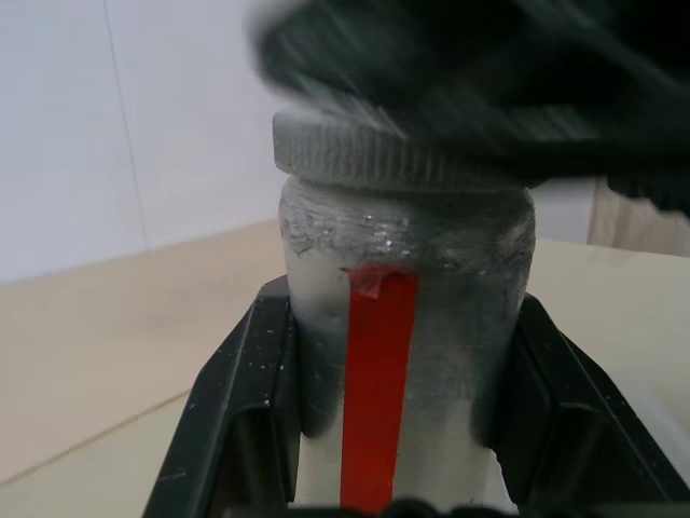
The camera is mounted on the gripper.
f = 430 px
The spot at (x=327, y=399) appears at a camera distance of three inches.
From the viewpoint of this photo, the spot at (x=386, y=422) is three inches away.
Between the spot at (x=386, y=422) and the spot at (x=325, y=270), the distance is one inch.
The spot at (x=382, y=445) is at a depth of three inches.
